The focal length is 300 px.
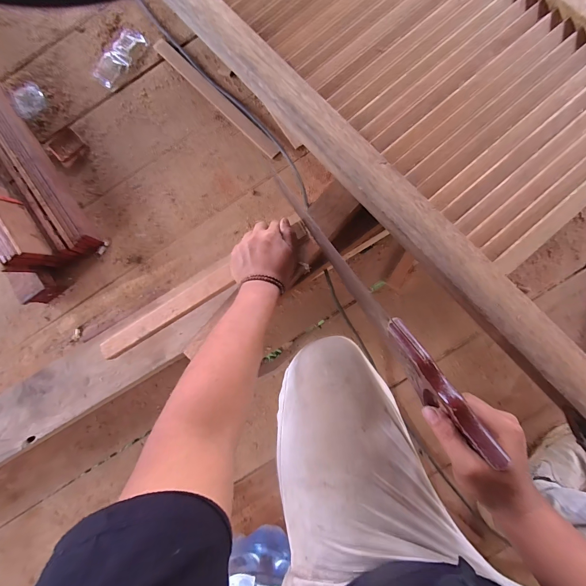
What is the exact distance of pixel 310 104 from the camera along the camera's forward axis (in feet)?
1.507

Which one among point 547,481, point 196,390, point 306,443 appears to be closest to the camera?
point 196,390

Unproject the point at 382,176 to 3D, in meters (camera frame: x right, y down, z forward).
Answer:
(0.132, -0.173, 0.437)

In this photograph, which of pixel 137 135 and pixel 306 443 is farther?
pixel 137 135

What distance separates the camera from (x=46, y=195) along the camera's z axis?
63.5 centimetres

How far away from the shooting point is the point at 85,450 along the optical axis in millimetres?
672

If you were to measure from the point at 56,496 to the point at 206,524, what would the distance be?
0.750 metres

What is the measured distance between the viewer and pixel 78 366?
594 millimetres

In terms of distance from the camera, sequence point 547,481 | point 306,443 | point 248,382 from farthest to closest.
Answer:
point 547,481 > point 306,443 > point 248,382

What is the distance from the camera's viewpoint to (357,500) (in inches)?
13.00

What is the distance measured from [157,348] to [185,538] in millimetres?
449

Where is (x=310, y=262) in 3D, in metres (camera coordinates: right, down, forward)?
(0.029, -0.050, 0.490)

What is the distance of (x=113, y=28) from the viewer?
703 mm

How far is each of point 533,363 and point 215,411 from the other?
0.401 meters

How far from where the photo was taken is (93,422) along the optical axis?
673 mm

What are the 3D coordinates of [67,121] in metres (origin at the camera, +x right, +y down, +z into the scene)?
(-0.534, -0.406, 0.700)

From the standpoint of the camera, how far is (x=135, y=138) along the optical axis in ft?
2.249

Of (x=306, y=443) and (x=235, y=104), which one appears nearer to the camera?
(x=306, y=443)

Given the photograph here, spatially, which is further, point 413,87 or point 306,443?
point 413,87

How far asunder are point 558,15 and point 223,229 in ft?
2.248

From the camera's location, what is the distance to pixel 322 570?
327mm

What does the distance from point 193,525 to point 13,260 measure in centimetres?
62.8

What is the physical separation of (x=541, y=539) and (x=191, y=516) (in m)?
0.309
